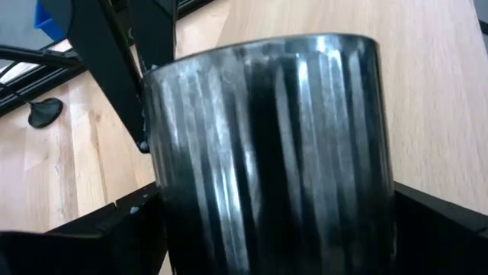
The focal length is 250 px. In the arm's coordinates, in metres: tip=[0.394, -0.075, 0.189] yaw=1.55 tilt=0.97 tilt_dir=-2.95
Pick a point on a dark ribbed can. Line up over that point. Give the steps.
Dark ribbed can: pixel (267, 137)
Spot straight below the gripper: (269, 181)
Error right in the image ≈ 0.010 m
Error up in the image ≈ -0.011 m, ignoring height (the point only appears above the landing spot because of the viewpoint)
Image right, in the arm's axes = (cos(yaw), sin(yaw)) = (cos(1.55), sin(1.55)) = (0.021, 1.000)
Image up, in the arm's axes = (-sin(yaw), cos(yaw)) = (-1.000, 0.021)
Move = error right · image right + error up · image up = 0.010 · (0.021, 1.000) + (-0.011) · (-1.000, 0.021) = (0.011, 0.010) m
Target = tip + move = (0.394, -0.075) + (0.011, 0.010) = (0.405, -0.065) m
Distance to move = √(0.011² + 0.010²) = 0.015 m
Lined up before the move (within 0.02 m)? 0.015 < 0.02, so yes
